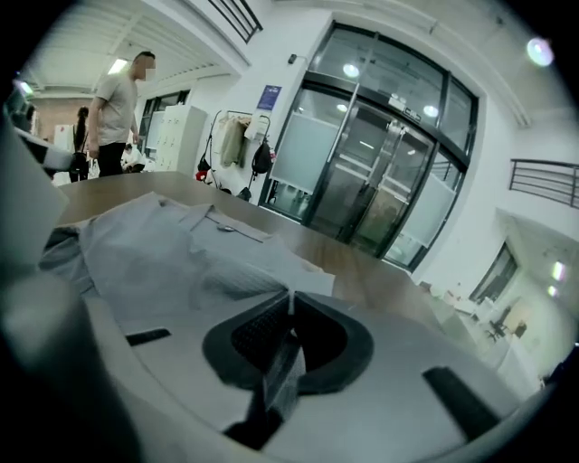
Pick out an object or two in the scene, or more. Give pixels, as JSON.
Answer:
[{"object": "fabric", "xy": [280, 367]}, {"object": "shirt", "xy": [153, 253]}]

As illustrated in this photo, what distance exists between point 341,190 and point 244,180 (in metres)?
1.637

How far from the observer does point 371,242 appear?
2302mm

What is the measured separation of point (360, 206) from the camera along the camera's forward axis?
85.29 inches

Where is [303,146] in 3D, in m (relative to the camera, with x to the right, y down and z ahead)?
(0.201, -1.356, 2.107)

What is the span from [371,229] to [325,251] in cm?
229.1

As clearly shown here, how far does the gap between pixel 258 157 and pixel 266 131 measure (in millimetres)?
402

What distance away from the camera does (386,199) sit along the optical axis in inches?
78.91

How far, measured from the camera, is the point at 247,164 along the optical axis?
2.081m

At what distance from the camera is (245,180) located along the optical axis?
2175mm

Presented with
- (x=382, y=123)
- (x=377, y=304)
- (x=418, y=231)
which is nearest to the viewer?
(x=377, y=304)

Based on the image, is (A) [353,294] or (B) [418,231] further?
(B) [418,231]

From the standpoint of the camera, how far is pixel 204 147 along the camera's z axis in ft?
7.065

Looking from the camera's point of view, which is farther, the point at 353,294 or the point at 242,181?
the point at 242,181

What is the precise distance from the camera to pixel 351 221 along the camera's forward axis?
228.9 cm

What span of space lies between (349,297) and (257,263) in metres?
0.182

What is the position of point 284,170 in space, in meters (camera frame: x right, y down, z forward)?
(-0.126, -0.991, 2.316)

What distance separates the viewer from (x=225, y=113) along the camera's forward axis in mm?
1653
